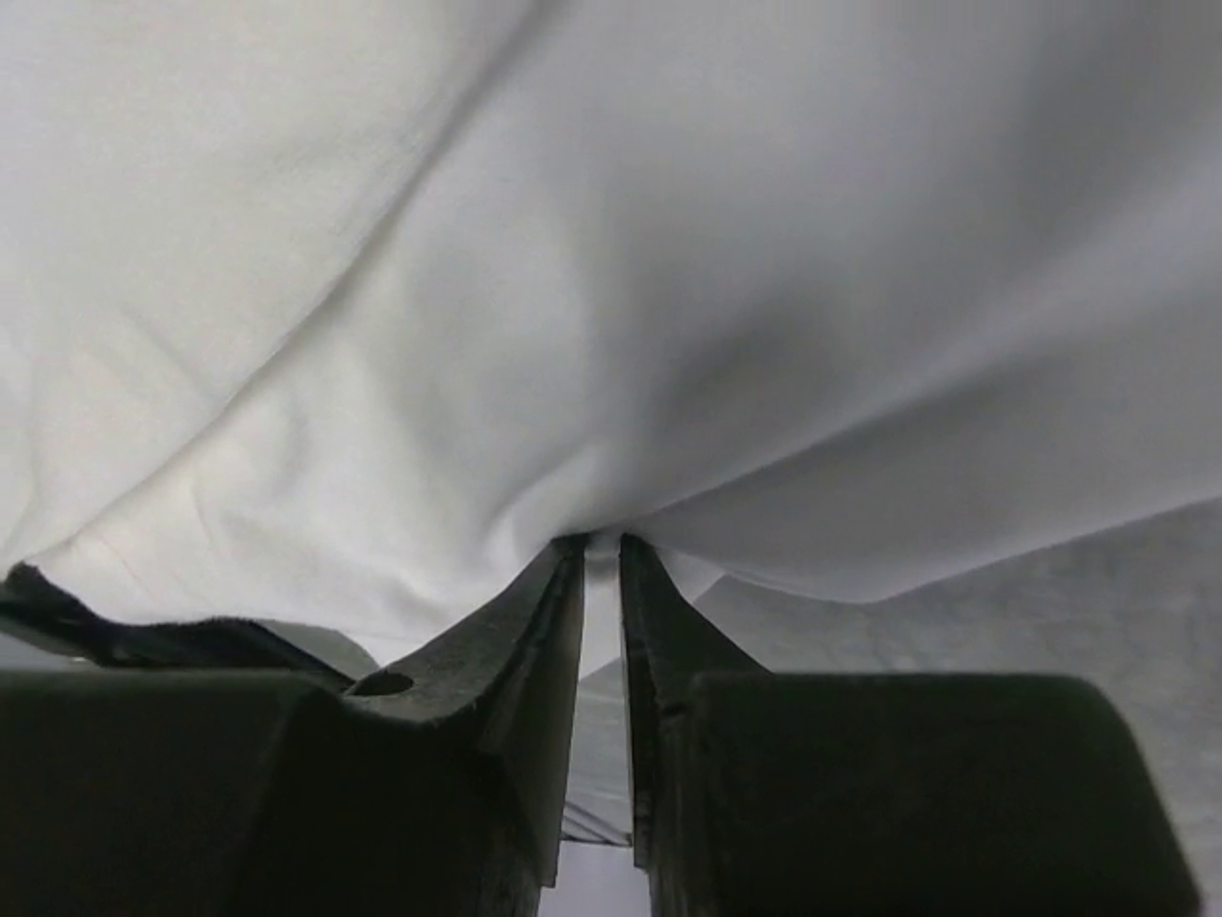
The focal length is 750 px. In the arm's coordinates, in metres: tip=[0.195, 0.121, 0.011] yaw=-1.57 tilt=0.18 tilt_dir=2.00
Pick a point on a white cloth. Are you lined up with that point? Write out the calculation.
White cloth: pixel (821, 295)
Going straight down, the gripper lands at: (601, 539)
Offset right in the image ≈ 0.031 m
Offset up in the image ≈ 0.063 m
Image right, in the arm's axes = (cos(yaw), sin(yaw)) = (cos(-1.57), sin(-1.57)) = (0.001, -1.000)
Image up, in the arm's axes = (-sin(yaw), cos(yaw)) = (1.000, 0.001)
Move = offset right × image right + offset up × image up = 0.031 × (0.001, -1.000) + 0.063 × (1.000, 0.001) = (0.063, -0.031) m
Target = tip + move = (0.195, 0.121) + (0.063, -0.031) = (0.258, 0.090) m
Length of the move = √(0.063² + (-0.031)²) = 0.070 m
Lined up (within 0.02 m)? 0.070 ≥ 0.02, so no
